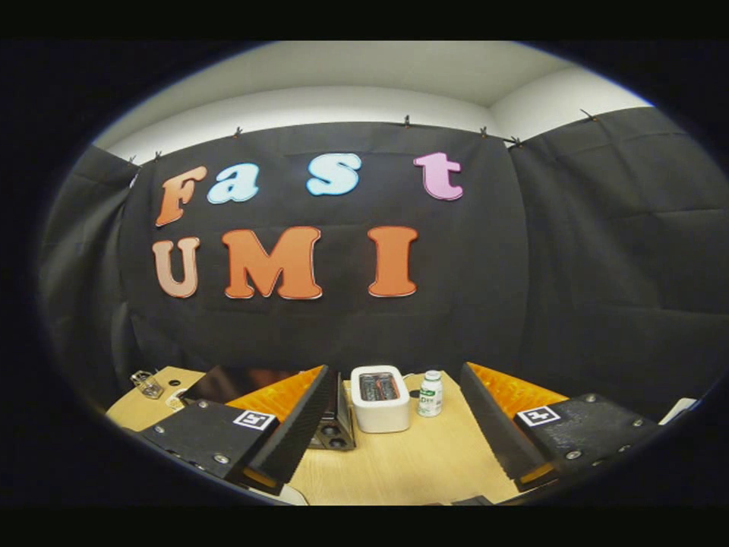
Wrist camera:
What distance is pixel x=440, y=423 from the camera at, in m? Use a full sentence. Along the camera's viewing axis, pixel x=440, y=423 is 0.516 m out.
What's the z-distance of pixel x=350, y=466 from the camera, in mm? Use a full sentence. Pixel x=350, y=466 is at a depth of 367 mm.
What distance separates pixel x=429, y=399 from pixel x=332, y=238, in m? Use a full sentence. Going straight from pixel x=429, y=399 to pixel x=332, y=238 covers 0.666 m.
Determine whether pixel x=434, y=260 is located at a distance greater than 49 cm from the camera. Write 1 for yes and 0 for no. 1
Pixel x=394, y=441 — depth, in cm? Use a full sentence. In this image, the depth of pixel x=394, y=441 is roughly 45.7 cm.
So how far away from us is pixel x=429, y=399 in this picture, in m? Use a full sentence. Pixel x=429, y=399 lies at roughly 0.541 m from the camera.
